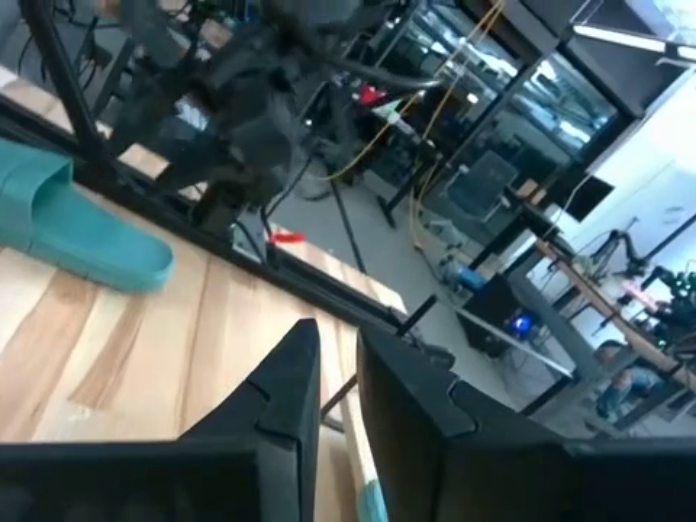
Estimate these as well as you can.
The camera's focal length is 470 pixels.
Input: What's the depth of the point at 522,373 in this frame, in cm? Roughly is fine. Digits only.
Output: 353
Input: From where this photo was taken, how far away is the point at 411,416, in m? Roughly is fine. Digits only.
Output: 0.08
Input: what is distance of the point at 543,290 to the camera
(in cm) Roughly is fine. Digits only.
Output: 376
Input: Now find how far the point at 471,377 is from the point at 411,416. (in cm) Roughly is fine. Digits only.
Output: 317
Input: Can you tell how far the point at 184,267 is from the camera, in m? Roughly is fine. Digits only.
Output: 0.53
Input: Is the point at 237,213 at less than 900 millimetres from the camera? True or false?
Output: True.
